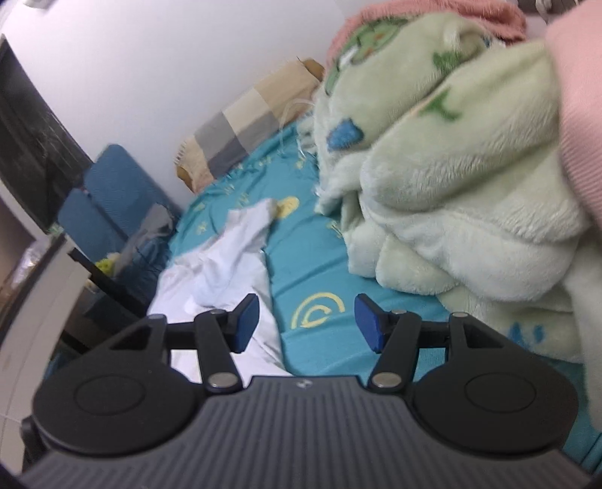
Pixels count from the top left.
please estimate depth for pixel <228, 192>
Its depth is about 91.8 cm.
What depth does the camera see pixel <511, 149> at?
11.5 cm, roughly.
What's the distance to pixel <139, 209> from the camera position?
That's 139.6 cm.
What's the as-the-crow-flies distance from pixel <155, 245> to pixel <511, 149>?
Just about 128.8 cm.
What's the camera's distance to pixel <160, 243>?
Estimated at 114.2 cm.
Which is closer to where the photo was taken from, pixel <163, 289> or pixel <155, 245>?
Pixel <163, 289> is nearer the lens.
